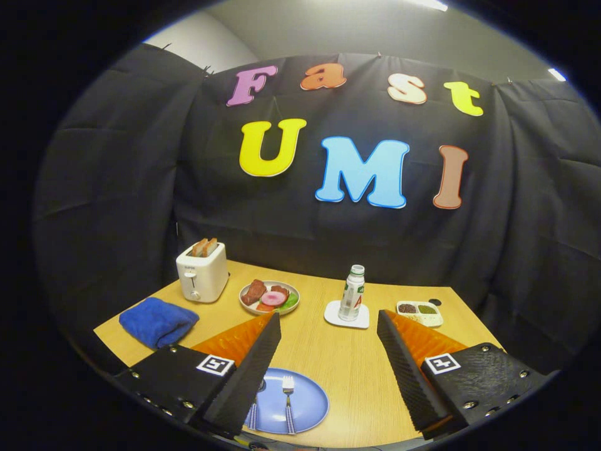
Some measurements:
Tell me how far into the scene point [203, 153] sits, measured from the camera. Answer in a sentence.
The distance from the camera to point [203, 153] is 38.3in.
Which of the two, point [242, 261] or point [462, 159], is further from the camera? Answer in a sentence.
From the camera's viewpoint, the farther of point [242, 261] and point [462, 159] is point [242, 261].
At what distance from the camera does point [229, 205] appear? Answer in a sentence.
Point [229, 205] appears at a camera distance of 37.8in.
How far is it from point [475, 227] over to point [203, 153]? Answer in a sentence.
A string stretched from point [475, 227] to point [203, 153] would measure 54.9in.
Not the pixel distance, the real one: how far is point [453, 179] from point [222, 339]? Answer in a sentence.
The 3D distance between point [453, 179] and point [222, 339] comes to 36.2in.
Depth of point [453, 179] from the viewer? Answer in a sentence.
Point [453, 179] is at a depth of 25.7in.
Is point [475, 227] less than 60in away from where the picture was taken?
Yes
